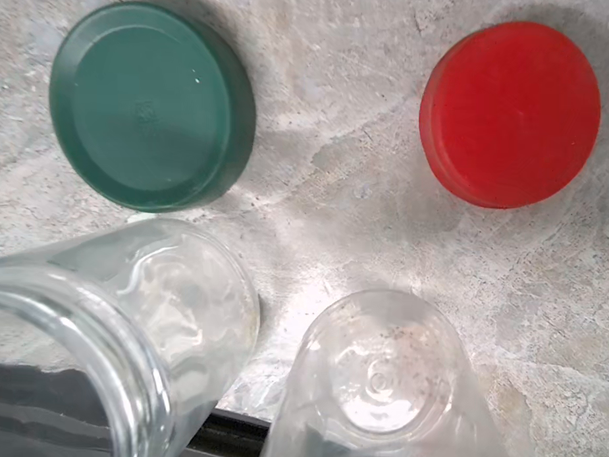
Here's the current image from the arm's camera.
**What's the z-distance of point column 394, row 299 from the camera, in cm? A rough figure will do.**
21 cm

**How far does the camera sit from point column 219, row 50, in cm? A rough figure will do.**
20 cm

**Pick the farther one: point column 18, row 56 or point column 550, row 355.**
point column 18, row 56

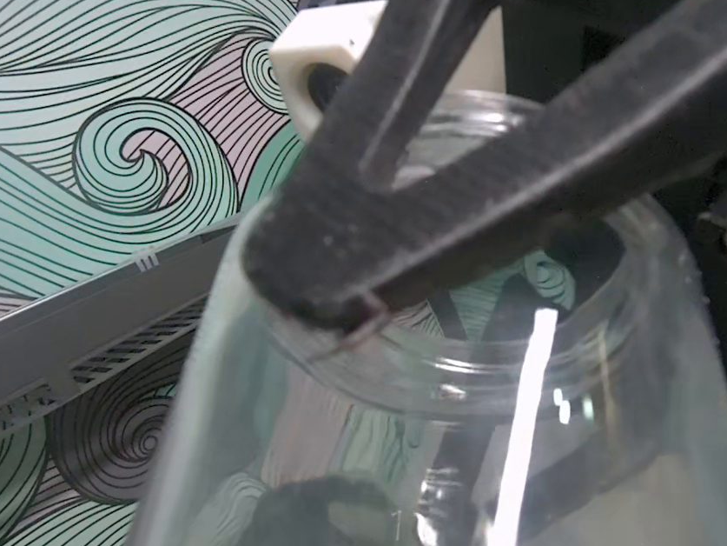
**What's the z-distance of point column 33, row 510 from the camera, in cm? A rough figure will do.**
59 cm

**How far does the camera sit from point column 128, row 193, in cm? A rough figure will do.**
65 cm

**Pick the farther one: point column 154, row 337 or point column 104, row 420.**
point column 104, row 420

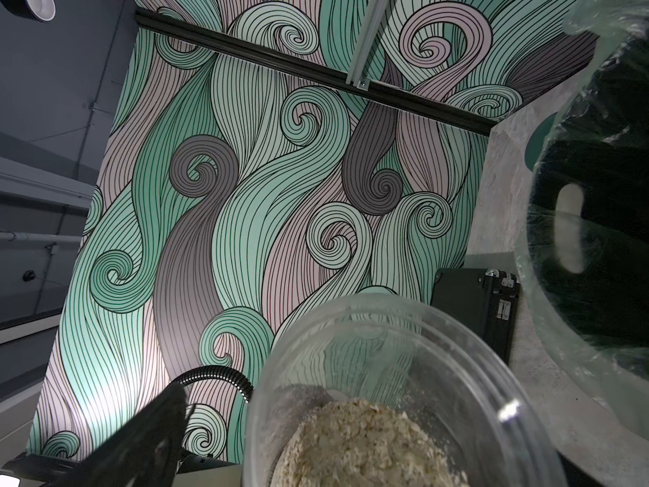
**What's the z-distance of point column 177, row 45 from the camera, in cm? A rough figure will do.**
67 cm

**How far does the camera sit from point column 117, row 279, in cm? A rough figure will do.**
66 cm

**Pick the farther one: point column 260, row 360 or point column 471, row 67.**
point column 260, row 360

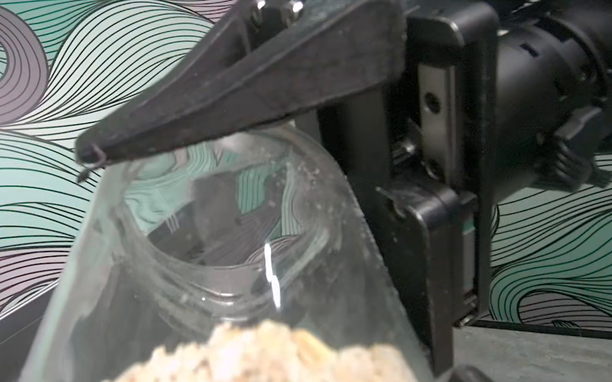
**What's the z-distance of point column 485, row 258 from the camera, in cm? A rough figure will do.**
13 cm

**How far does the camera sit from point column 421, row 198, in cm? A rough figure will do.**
11 cm

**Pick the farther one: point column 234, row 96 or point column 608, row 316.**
point column 608, row 316

